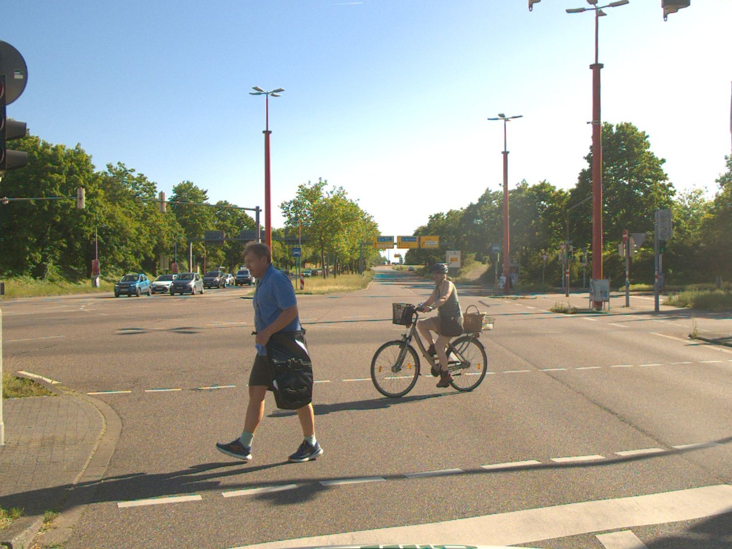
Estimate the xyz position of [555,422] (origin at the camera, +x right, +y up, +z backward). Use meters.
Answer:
(2.00, -1.49, -7.79)

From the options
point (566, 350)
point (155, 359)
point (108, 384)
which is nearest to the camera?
point (108, 384)

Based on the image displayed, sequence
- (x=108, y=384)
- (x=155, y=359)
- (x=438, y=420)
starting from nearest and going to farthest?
(x=438, y=420)
(x=108, y=384)
(x=155, y=359)

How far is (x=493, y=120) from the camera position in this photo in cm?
5535

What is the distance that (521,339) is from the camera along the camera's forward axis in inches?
674

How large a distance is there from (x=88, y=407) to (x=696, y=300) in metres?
29.7

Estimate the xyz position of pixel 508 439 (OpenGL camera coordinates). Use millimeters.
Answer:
(1345, -1485, -6975)

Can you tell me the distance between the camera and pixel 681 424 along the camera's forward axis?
25.1 feet

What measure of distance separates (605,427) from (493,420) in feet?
3.81

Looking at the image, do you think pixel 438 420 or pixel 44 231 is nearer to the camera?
pixel 438 420

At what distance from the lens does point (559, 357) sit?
13.8 metres

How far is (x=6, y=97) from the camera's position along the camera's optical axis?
258 inches

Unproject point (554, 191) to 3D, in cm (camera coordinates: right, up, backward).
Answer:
(1898, 800, -7380)

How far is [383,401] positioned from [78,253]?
76877 millimetres

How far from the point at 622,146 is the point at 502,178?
1800cm

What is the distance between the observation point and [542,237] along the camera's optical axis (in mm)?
73994

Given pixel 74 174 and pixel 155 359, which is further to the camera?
pixel 74 174

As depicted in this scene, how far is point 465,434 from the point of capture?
7179 millimetres

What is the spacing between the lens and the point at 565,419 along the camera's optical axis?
26.1 feet

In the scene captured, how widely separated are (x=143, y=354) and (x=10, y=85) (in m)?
7.84

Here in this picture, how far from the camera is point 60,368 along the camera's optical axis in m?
12.0

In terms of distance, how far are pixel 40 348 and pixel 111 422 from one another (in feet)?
26.8

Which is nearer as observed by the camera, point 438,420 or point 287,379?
point 287,379
